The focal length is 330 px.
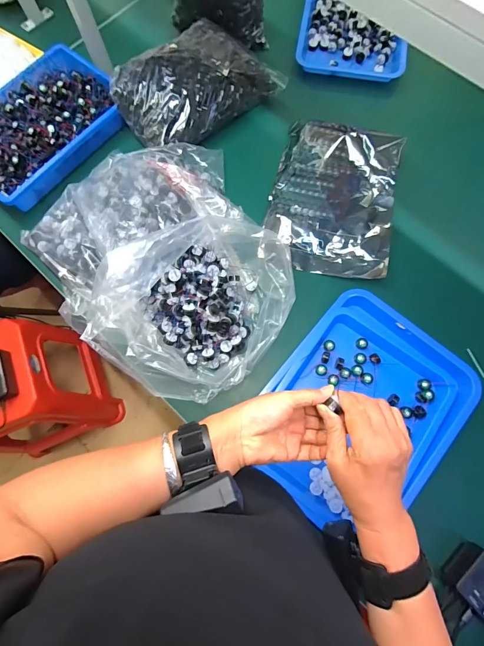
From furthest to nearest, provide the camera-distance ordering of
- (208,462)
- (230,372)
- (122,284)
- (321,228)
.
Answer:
1. (321,228)
2. (230,372)
3. (122,284)
4. (208,462)

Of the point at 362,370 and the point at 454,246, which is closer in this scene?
the point at 362,370

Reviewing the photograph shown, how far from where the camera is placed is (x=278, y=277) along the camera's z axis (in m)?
0.617

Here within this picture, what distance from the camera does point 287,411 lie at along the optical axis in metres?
0.341

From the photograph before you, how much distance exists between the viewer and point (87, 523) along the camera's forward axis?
268mm

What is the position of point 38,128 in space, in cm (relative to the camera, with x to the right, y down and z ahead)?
(-44.9, -42.8, 72.5)

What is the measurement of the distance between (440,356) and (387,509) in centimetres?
38.1

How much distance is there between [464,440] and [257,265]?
56.9 centimetres

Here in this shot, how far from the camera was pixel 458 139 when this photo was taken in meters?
0.746

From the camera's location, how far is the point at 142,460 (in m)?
0.303

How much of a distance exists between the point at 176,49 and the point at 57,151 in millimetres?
345

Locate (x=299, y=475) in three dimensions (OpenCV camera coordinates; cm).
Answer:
(10.0, 26.3, 56.5)

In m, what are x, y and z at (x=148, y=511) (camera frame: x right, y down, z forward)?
(-0.083, 0.166, 0.289)

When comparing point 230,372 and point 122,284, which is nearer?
point 122,284

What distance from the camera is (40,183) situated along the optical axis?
70.9cm

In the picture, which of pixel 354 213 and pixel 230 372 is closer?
pixel 230 372

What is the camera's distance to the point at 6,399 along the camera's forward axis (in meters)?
0.873

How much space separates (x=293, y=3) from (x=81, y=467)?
1.149 metres

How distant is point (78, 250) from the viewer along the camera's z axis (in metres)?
0.632

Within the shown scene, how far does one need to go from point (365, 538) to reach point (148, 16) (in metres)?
1.286

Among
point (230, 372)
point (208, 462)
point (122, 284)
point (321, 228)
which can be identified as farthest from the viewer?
point (321, 228)

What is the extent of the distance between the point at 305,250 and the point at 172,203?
11.10 inches

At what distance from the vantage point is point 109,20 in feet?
2.911
